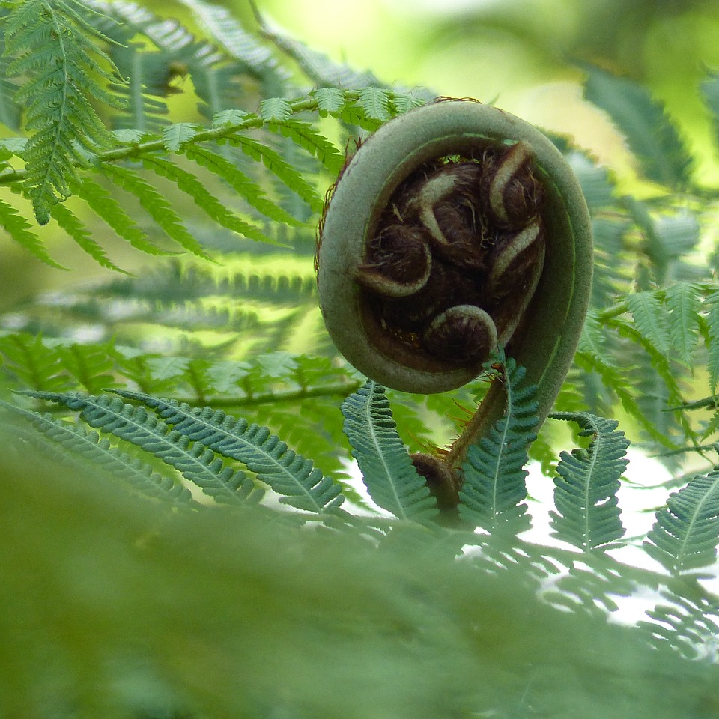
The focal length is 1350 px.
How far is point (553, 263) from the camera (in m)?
0.362
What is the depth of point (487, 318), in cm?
34.8
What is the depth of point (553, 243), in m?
0.361
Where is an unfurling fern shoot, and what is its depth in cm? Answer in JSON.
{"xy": [457, 258], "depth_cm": 34.8}
